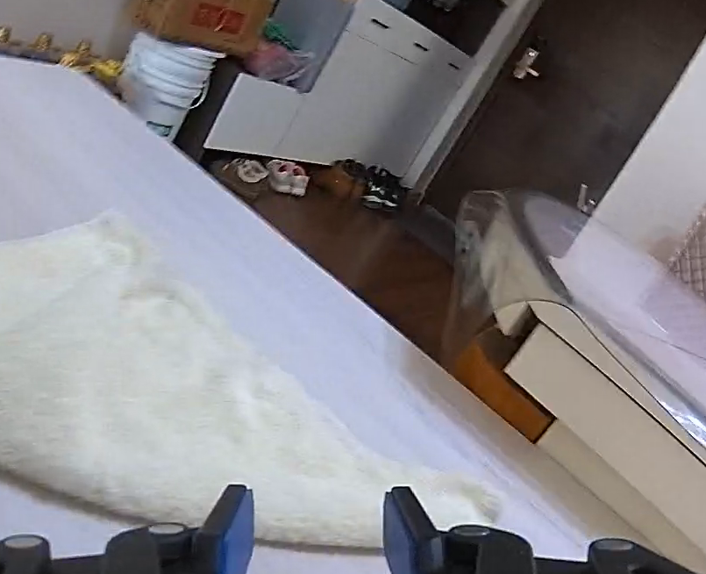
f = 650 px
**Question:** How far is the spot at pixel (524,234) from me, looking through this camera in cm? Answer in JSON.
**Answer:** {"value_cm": 47.3}

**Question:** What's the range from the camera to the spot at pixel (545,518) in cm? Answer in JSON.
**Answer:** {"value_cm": 33.5}

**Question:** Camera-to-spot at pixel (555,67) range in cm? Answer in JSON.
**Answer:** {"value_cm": 320.5}

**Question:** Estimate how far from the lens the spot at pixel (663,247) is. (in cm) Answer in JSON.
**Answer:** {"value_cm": 167.2}

